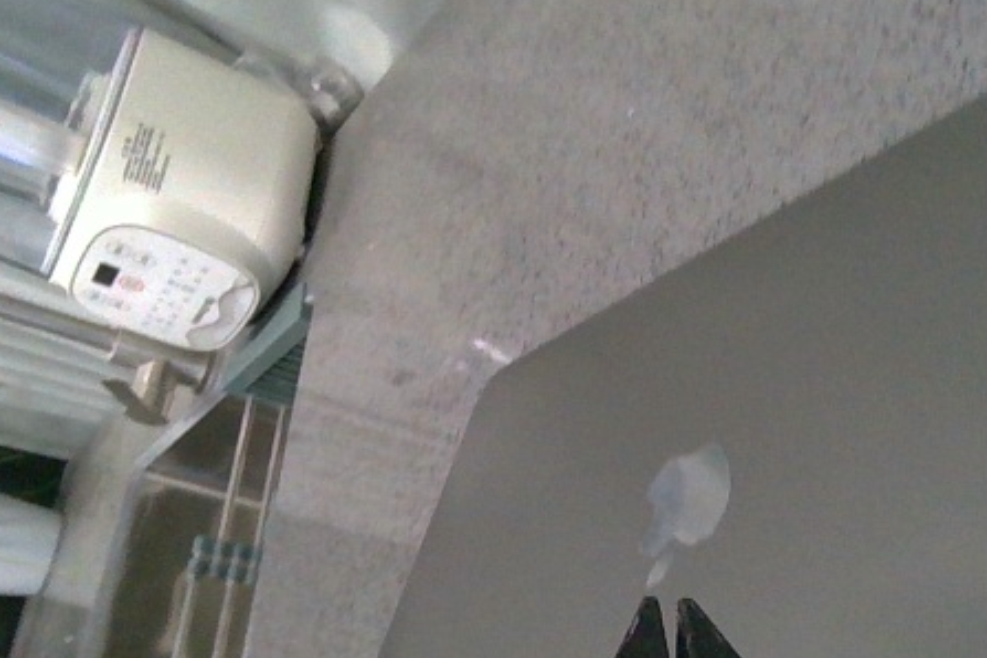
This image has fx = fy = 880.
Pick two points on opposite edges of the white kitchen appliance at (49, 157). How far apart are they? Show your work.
Physical size: about 22.4 cm
Endpoints: (7, 260), (110, 11)
Size in the image = sqrt((110 - 7)^2 + (260 - 11)^2) = 269 px
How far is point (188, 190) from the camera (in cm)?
66.0
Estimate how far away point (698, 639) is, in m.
0.089
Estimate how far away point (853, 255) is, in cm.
23.9
